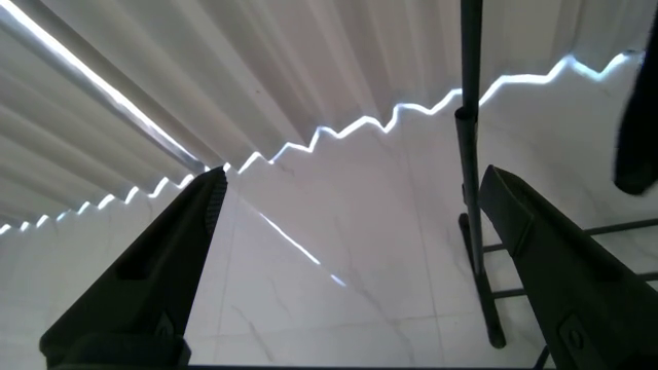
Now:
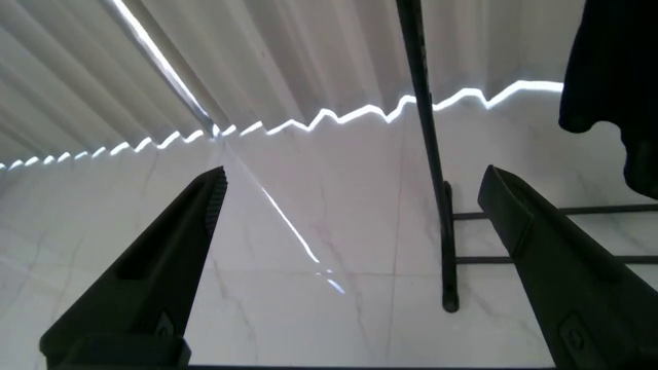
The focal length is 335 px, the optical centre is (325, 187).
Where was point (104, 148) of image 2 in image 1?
[89, 204]
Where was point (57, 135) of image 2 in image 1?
[32, 199]
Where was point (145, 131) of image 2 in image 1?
[131, 182]
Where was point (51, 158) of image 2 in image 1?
[28, 224]
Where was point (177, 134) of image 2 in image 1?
[166, 180]
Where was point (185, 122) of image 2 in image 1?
[174, 169]
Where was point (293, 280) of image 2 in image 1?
[337, 332]
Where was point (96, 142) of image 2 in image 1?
[79, 199]
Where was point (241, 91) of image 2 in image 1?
[233, 135]
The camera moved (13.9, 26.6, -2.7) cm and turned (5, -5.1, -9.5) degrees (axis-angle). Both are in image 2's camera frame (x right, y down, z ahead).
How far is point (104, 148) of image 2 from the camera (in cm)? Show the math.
Match in image 1: (89, 204)
Lens distortion: small
With the camera's turn undone = (89, 204) rotated by (-5, 5.1, 9.5) degrees = (128, 197)
Disparity in y = 197 − 148 = 49 px
Pixels from centre = 197 − 187 = 10 px
Depth = (focal length × move down − pixels from centre × move ahead) / disparity = (335 × 26.6 − 10 × (-2.7)) / 49 = (8911 − (-27)) / 49 = 8938 / 49 = 182.4 cm
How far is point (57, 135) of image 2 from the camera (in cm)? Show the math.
Match in image 1: (32, 199)
Lens distortion: small
With the camera's turn undone = (32, 199) rotated by (-5, 5.1, 9.5) degrees = (80, 183)
Disparity in y = 183 − 135 = 48 px
Pixels from centre = 183 − 187 = -4 px
Depth = (focal length × move down − pixels from centre × move ahead) / disparity = (335 × 26.6 − (-4) × (-2.7)) / 48 = (8911 − 10.8) / 48 = 8900.2 / 48 = 185.4 cm
